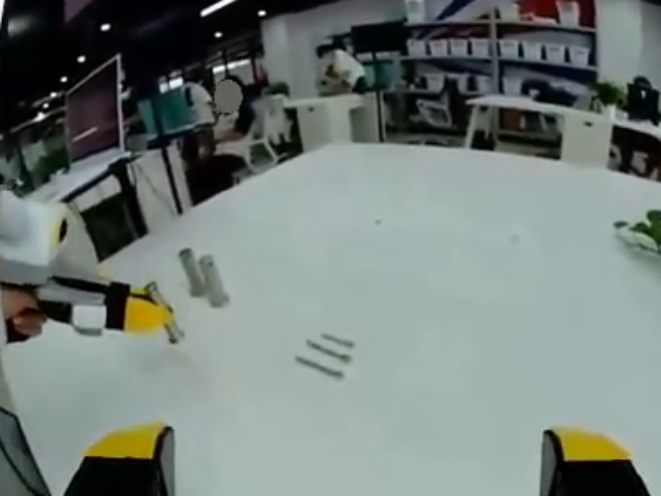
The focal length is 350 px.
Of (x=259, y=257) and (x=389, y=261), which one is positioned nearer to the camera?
(x=389, y=261)

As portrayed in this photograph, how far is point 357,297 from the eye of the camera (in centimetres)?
40.6

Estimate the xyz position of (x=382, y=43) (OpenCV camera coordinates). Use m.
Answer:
(0.620, -2.545, 3.797)

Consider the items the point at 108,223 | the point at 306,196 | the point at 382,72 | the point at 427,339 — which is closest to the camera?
the point at 427,339

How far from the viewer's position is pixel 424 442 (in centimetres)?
22.9

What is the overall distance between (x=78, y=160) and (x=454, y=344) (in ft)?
3.379

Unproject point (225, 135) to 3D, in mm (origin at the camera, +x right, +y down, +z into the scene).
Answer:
(-832, -904, 2604)

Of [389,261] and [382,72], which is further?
[382,72]

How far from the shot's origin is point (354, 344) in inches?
13.35

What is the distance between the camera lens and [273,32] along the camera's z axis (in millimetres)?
5722

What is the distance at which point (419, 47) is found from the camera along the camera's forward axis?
16.873ft

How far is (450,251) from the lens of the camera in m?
0.473

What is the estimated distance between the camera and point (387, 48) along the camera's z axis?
381.4 cm

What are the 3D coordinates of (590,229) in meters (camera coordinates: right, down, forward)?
(0.438, -0.041, 0.477)

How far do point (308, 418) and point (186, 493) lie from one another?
12.1 centimetres

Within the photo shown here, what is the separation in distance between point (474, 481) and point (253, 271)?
39.5cm

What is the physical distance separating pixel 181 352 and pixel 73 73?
215.15 inches

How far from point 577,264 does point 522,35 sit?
5.465 m

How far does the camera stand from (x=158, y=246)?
0.642m

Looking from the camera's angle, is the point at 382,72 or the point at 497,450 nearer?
the point at 497,450

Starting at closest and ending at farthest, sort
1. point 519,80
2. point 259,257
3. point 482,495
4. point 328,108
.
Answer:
point 482,495
point 259,257
point 328,108
point 519,80

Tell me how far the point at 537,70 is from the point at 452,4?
1.781 meters

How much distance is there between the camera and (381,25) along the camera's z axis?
3.702 metres
